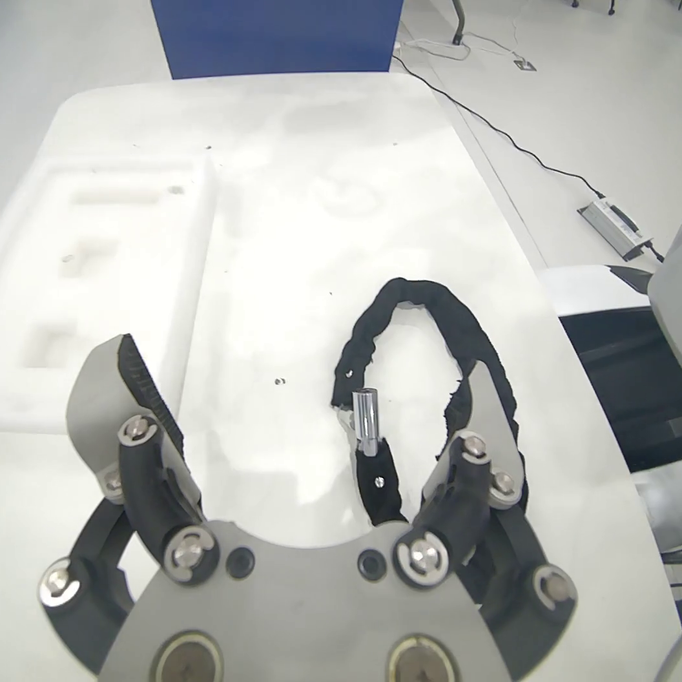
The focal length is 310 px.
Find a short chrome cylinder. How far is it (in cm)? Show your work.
Pixel: (364, 413)
Edge pixels: (363, 388), (370, 457)
Apparent span = √((370 − 363)² + (457 − 388)²) = 69 px
Physical span ≈ 5.0 cm
Depth = focal length × physical span ÷ apparent span = 310 × 5.0 ÷ 69 = 22.5 cm
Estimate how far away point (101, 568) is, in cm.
7.0
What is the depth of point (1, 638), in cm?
17.8
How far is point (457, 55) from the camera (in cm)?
178.3
